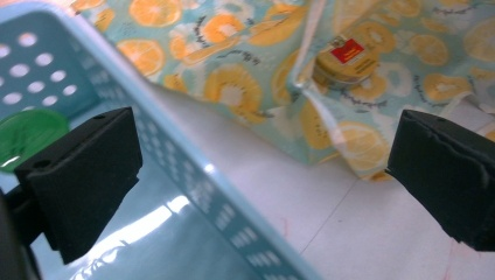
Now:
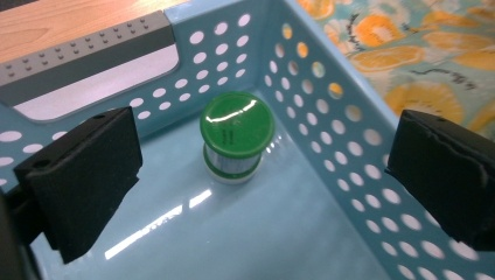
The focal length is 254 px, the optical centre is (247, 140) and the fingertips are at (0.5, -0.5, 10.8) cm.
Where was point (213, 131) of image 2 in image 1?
[0, 151]
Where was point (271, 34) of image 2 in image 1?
[70, 50]
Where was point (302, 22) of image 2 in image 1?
[79, 40]
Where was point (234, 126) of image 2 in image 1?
[27, 143]
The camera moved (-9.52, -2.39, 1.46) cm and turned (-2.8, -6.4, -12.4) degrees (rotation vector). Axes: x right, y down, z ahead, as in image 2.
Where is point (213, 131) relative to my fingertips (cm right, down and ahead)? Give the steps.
In image 1: (0, 151)
Lens distortion: small
Corrected for the turn = (0, 151) rotated by (2.8, 6.4, 12.4) degrees = (53, 93)
Shift in x = 53 - 213 = -160 px
Pixels from centre = 53 - 247 = -194 px
Depth = (focal length * move right - pixels from centre * move ahead) / shift = (254 * (-9.52) - (-194) * 1.46) / (-160) = (-2418.08 - (-283.24)) / (-160) = -2134.84 / (-160) = 13.3 cm
Right of the camera = (x - centre x) * depth / focal length = (213 - 247) * 13.3 / 254 = -1.8 cm
Down from the camera = (y - centre y) * depth / focal length = (131 - 140) * 13.3 / 254 = -0.5 cm
Offset = (right, down, depth) - fingertips = (-1.8, -0.5, 13.3) - (0.5, -0.5, 10.8) = (-2.3, 0.0, 2.5) cm
Would closing now pinch that exact spot? no
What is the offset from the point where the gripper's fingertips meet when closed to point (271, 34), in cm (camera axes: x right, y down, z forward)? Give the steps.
In image 1: (70, 50)
Lens distortion: small
Corrected for the turn = (70, 50) rotated by (2.8, 6.4, 12.4) degrees = (129, 10)
Shift in x = 129 - 271 = -142 px
Pixels from centre = 129 - 247 = -118 px
Depth = (focal length * move right - pixels from centre * move ahead) / shift = (254 * (-9.52) - (-118) * 1.46) / (-142) = (-2418.08 - (-172.28)) / (-142) = -2245.8 / (-142) = 15.8 cm
Right of the camera = (x - centre x) * depth / focal length = (271 - 247) * 15.8 / 254 = 1.5 cm
Down from the camera = (y - centre y) * depth / focal length = (34 - 140) * 15.8 / 254 = -6.6 cm
Offset = (right, down, depth) - fingertips = (1.5, -6.6, 15.8) - (0.5, -0.5, 10.8) = (1.0, -6.1, 5.0) cm
Would closing now pinch that exact spot? no
